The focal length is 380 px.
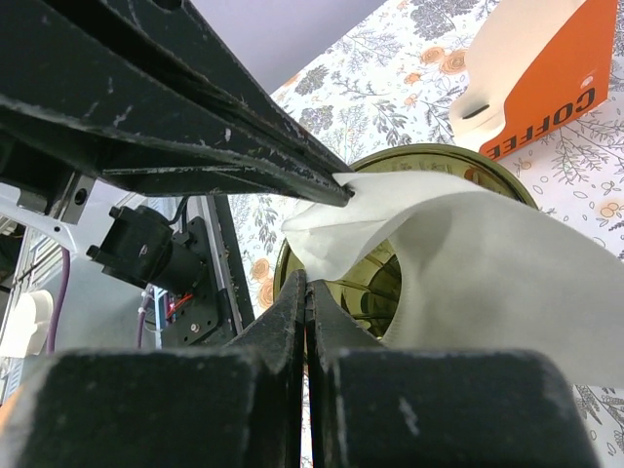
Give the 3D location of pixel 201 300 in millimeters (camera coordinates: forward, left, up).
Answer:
(492, 141, -84)

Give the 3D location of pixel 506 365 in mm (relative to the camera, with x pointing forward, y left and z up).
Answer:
(33, -17, -11)

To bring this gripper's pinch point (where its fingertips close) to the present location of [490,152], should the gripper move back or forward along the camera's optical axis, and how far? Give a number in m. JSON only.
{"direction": "forward", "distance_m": 0.198}

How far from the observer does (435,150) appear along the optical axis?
0.519 feet

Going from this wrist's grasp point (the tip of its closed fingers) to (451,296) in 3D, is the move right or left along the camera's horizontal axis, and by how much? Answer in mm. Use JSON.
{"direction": "right", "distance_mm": 47}

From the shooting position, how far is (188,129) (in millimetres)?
91

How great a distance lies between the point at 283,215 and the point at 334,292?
318mm

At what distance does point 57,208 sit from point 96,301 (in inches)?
24.28

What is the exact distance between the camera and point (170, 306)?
1.744ft

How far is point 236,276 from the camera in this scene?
50.1 cm

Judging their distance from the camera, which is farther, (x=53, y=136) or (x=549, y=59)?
(x=549, y=59)

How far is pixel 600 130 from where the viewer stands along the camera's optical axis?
33.1 cm

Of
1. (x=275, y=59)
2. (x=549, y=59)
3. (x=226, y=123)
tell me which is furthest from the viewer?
(x=275, y=59)

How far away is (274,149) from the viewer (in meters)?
0.108

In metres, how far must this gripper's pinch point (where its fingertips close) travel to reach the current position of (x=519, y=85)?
0.243

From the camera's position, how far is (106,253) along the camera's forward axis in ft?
1.318

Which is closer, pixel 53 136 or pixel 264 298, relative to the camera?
pixel 53 136

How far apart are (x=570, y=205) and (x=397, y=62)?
0.304 meters

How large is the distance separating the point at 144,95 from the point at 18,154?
5.2cm

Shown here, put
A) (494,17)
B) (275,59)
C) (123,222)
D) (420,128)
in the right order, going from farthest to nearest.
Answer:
(275,59) > (420,128) > (123,222) > (494,17)

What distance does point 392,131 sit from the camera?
18.24 inches

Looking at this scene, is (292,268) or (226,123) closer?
(226,123)

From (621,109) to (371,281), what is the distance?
0.989ft

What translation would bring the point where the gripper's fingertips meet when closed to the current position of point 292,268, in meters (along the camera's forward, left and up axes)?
(0.025, 0.006, 0.002)

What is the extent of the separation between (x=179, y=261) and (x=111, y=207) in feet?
0.359

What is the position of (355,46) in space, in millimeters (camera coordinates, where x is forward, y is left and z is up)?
(582, -69, 290)

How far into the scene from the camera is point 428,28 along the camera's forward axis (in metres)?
0.511
